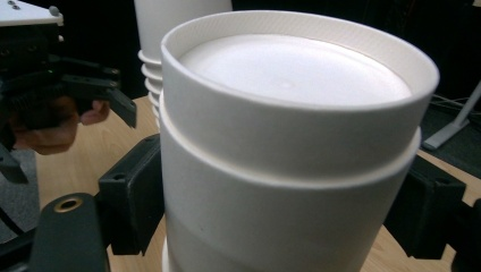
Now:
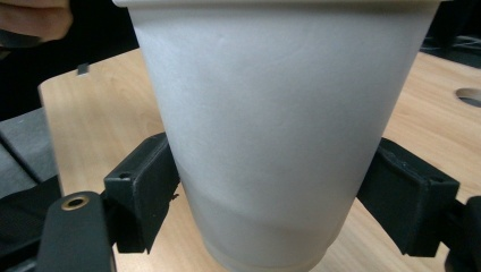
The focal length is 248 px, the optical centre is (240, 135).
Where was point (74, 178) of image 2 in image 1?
hidden
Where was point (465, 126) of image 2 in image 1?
hidden
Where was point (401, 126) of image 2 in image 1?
hidden
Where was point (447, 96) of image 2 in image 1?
hidden
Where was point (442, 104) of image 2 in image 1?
hidden
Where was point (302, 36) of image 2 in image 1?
out of view
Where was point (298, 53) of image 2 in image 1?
out of view
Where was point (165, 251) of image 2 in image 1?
out of view
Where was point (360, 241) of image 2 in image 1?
out of view
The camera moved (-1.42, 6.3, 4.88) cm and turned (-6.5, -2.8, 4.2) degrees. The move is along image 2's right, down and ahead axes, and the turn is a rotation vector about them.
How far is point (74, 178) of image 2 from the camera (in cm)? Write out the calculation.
In image 1: hidden, so can't triangulate
Depth ≈ 30.1 cm
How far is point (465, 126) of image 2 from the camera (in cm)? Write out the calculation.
In image 1: hidden, so can't triangulate
Depth ≈ 31.2 cm
